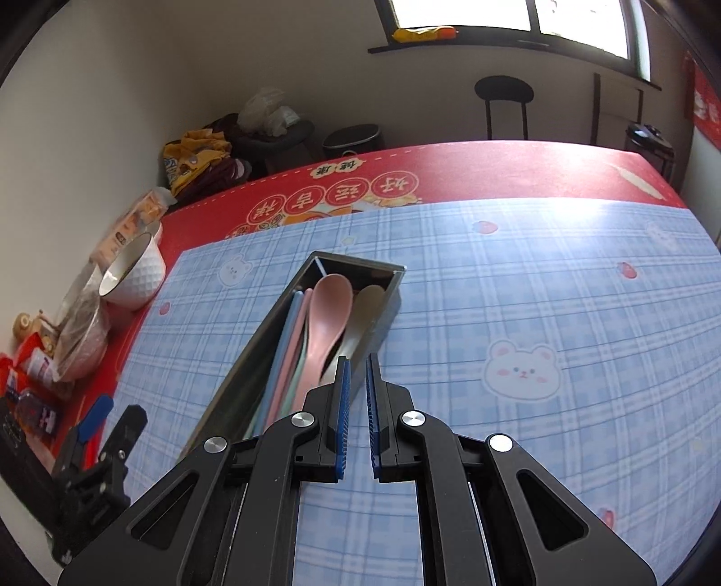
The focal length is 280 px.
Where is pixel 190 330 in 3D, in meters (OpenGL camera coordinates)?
(-0.210, -0.039, -0.309)

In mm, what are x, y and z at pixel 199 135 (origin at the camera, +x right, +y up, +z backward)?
(-556, 586, -752)

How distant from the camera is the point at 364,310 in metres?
0.234

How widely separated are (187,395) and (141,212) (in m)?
0.628

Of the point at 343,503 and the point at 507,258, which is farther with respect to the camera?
the point at 507,258

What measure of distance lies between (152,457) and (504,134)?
142.3 cm

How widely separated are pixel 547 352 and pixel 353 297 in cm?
17.4

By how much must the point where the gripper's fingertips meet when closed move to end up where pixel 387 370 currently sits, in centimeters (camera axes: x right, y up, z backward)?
(2.5, -2.0, -8.7)

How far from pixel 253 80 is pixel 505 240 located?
48.68 inches

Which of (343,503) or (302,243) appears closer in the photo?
(343,503)

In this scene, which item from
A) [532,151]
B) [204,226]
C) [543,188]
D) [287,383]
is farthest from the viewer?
[204,226]

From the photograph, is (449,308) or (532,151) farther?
(532,151)

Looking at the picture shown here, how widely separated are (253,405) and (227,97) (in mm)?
1334

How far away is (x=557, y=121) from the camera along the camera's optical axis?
32.07 inches

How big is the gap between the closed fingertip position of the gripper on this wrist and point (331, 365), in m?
0.085

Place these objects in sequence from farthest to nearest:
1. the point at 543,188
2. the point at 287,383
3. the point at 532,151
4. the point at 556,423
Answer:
1. the point at 532,151
2. the point at 543,188
3. the point at 287,383
4. the point at 556,423

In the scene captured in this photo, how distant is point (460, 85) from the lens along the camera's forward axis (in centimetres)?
82.4

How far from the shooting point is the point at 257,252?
0.366m

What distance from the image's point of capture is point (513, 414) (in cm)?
16.5

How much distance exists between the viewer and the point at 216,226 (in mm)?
465

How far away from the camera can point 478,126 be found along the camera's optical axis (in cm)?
94.6

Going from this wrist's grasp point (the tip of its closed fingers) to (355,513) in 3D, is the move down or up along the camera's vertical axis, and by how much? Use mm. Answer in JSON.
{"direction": "down", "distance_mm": 112}

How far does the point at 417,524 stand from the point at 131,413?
0.206 m

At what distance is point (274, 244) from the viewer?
14.42 inches

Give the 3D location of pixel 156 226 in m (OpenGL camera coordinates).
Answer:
(-0.457, 0.167, -0.505)

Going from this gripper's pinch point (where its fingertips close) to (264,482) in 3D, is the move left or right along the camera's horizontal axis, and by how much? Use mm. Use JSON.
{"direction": "left", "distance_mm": 22}

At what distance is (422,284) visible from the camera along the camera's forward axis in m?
0.259
